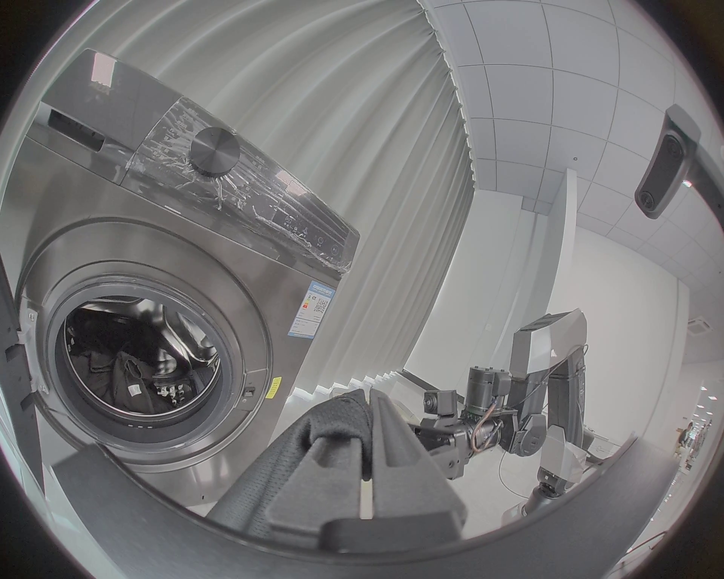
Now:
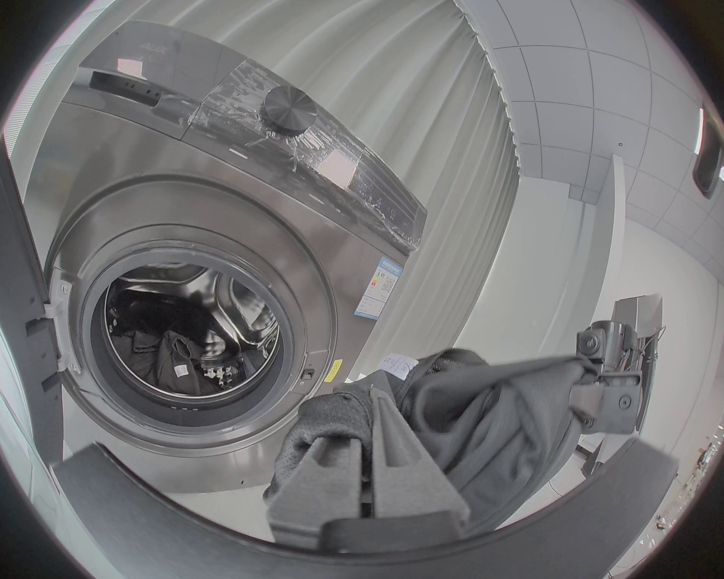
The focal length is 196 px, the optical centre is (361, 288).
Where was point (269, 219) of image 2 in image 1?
[199, 254]
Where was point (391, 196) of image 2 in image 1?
[319, 225]
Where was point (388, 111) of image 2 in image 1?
[341, 128]
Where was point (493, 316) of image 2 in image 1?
[448, 322]
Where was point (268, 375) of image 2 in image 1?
[213, 393]
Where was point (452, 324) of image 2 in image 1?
[408, 331]
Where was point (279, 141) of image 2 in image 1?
[204, 183]
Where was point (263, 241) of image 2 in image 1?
[196, 274]
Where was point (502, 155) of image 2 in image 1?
[457, 170]
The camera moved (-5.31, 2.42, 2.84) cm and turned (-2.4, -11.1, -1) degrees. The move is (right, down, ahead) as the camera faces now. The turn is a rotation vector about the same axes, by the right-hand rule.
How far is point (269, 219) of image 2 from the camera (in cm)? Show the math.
Match in image 1: (199, 254)
Lens distortion: too large to triangulate
Depth ≈ 20.3 cm
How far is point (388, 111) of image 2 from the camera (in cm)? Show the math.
Match in image 1: (341, 128)
Lens distortion: too large to triangulate
Depth ≈ 60.9 cm
